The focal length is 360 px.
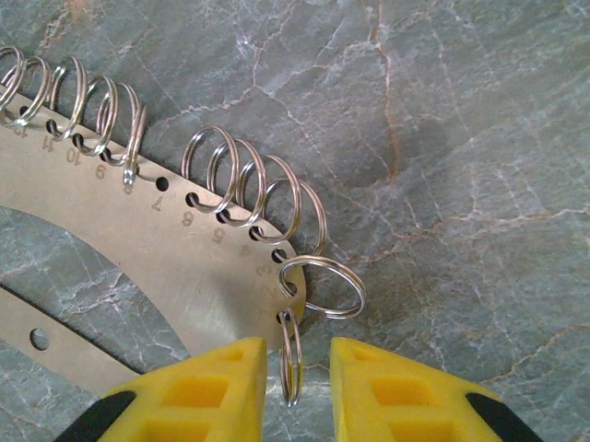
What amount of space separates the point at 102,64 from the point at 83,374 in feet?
0.326

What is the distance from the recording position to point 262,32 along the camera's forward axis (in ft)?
0.302

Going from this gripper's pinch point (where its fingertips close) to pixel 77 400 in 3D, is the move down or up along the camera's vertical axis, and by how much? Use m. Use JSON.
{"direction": "down", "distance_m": 0.027}

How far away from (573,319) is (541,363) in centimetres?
1.3

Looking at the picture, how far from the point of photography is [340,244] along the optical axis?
0.094 metres

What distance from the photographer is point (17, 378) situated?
12.7cm

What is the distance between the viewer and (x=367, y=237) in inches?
3.64

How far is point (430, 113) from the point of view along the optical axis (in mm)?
85

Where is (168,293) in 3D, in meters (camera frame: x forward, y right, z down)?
(0.108, -0.039, 0.023)

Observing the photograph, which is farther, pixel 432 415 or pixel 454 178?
pixel 454 178

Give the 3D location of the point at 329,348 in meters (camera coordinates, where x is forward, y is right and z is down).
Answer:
(0.099, 0.008, 0.036)

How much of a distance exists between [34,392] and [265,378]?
0.311ft

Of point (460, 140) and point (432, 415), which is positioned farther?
point (460, 140)

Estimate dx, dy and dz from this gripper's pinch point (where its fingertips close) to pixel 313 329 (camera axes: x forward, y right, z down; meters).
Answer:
(0.006, 0.004, -0.005)

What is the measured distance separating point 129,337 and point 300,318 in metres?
0.057

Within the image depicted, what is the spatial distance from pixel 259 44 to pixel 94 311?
96 millimetres

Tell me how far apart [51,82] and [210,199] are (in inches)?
2.48

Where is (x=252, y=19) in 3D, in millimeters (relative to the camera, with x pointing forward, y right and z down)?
(92, -12, -51)

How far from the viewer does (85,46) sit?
104mm

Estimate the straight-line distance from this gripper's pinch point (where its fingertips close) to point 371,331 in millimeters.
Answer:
20

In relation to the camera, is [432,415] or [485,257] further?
[485,257]

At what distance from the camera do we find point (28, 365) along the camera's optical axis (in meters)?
0.125

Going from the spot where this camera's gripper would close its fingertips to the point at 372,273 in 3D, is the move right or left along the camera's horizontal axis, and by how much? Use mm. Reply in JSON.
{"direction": "right", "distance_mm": 19}

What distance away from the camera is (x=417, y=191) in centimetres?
8.8

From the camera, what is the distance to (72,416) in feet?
0.404
